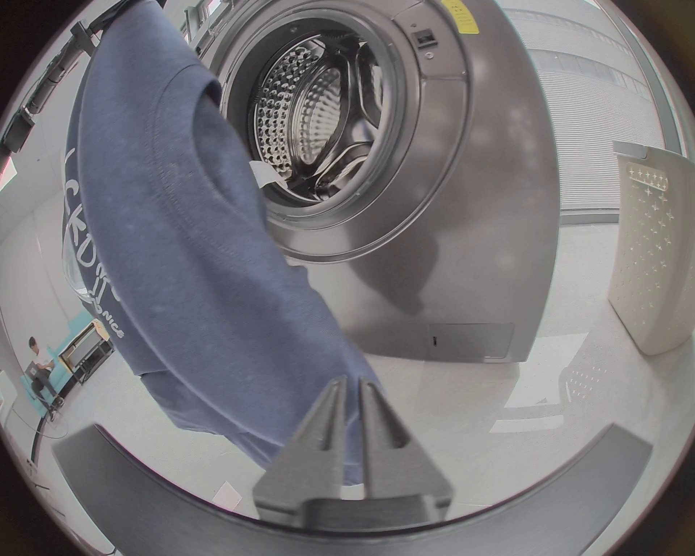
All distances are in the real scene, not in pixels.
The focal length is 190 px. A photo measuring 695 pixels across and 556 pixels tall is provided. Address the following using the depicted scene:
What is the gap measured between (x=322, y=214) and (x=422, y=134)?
0.531ft

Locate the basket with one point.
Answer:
(655,254)

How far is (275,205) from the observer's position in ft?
0.96

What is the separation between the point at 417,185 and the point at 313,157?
1.511 feet

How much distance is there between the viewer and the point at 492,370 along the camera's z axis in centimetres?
25.4

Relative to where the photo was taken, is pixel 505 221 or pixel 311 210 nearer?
pixel 505 221

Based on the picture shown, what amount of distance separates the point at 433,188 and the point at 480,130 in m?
0.08

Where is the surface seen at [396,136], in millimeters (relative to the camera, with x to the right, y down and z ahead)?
(51, -148, 165)

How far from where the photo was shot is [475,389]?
0.24 meters

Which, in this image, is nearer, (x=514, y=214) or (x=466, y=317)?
(x=514, y=214)

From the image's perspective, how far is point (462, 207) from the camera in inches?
6.75

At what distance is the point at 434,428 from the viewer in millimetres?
218

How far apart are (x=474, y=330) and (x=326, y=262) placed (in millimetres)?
248

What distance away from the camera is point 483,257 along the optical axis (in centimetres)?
18.7

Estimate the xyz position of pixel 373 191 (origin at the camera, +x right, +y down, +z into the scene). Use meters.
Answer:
(0.030, -0.102, 0.210)

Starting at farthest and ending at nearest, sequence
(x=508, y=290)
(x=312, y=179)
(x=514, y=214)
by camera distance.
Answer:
(x=312, y=179), (x=508, y=290), (x=514, y=214)

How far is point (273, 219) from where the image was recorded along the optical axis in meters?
0.30

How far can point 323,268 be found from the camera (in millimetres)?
306
